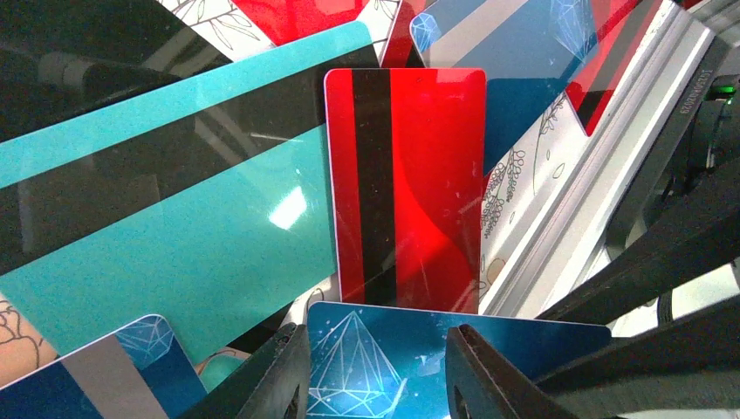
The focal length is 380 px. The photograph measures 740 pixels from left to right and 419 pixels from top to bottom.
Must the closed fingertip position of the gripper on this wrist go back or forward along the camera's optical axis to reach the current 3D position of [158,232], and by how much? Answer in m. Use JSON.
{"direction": "back", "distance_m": 0.022}

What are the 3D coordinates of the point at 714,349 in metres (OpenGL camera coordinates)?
(0.064, -0.026, -0.070)

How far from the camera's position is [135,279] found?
0.07 metres

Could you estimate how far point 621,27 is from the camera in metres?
0.16

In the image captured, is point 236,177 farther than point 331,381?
No

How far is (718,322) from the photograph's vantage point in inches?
2.79

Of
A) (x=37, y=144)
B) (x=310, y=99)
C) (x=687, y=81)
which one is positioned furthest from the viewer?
(x=687, y=81)

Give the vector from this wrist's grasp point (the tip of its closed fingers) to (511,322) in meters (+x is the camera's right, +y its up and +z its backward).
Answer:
(0.035, 0.004, -0.005)

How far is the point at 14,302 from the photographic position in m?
0.06

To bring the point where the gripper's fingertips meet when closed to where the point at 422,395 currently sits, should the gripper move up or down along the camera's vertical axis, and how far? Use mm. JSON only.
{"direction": "down", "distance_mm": 18}

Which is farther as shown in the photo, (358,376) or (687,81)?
(687,81)

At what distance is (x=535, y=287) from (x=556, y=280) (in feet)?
0.05

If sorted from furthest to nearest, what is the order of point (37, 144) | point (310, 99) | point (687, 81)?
point (687, 81)
point (310, 99)
point (37, 144)

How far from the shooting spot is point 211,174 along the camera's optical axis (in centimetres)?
7.7

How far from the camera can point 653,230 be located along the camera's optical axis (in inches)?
4.04

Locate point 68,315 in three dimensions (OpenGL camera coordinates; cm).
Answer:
(-5.5, -1.9, -6.8)

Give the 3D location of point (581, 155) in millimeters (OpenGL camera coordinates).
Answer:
(89, 22, -160)

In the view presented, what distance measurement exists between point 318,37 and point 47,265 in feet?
0.23

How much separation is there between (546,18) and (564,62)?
0.02m

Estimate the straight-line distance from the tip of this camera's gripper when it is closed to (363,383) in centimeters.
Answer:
1.5

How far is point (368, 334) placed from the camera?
9.9cm

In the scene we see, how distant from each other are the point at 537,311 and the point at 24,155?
0.17 m

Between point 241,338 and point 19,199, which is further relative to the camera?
point 241,338

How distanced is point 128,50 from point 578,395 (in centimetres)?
11.9

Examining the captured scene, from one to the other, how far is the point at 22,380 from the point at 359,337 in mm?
67

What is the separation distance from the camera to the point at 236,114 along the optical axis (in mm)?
78

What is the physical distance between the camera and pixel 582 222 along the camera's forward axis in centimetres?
17.1
